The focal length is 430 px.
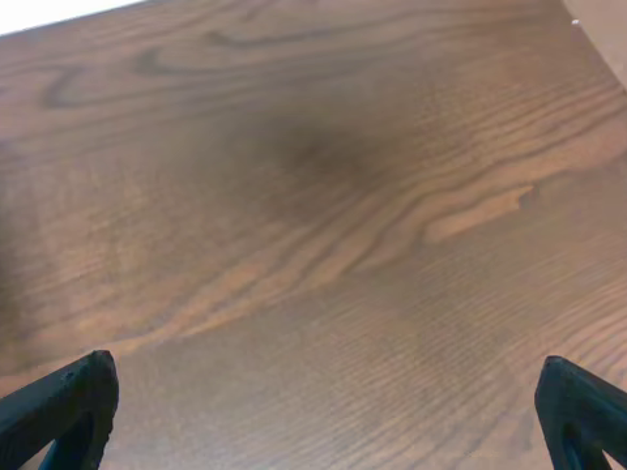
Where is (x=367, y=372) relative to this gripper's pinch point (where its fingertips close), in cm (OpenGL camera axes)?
(4.1, -7.7, -24.8)

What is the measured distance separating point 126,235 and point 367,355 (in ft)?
0.76

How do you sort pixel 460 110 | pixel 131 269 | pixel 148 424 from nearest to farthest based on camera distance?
pixel 148 424 → pixel 131 269 → pixel 460 110

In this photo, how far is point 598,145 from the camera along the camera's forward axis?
418mm

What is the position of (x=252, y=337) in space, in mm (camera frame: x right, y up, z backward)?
(-50, -84, -351)

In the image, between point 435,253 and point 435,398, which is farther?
point 435,253

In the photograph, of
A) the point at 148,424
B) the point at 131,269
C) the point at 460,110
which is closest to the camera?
the point at 148,424

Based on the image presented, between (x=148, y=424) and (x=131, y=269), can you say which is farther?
(x=131, y=269)

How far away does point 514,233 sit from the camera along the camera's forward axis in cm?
38.5

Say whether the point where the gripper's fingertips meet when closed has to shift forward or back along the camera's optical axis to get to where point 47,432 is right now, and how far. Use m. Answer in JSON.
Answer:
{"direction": "back", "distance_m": 0.020}

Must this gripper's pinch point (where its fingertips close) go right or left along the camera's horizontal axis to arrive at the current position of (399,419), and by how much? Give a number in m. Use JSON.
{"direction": "right", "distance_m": 0.065}

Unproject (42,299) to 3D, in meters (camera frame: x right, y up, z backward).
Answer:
(-0.225, -0.054, -0.357)

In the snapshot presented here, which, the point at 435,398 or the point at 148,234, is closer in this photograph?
the point at 435,398

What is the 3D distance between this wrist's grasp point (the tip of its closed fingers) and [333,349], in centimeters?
26.1

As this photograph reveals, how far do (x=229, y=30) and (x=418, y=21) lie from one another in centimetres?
20.8

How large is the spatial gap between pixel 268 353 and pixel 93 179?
0.740 ft

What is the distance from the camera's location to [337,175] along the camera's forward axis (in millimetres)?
399

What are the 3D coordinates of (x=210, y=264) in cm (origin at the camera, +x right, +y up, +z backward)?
(-8.8, -2.5, -36.9)

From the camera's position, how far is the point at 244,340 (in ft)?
1.15

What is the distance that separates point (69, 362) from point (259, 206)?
19.8 centimetres

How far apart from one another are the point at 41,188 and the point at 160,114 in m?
0.13

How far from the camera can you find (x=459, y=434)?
330mm

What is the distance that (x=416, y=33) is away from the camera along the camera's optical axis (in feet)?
1.50

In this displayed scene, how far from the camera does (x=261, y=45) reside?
0.45m

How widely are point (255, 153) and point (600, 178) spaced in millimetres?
339

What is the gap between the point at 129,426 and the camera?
1.074ft

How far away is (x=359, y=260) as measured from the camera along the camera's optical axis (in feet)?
1.23
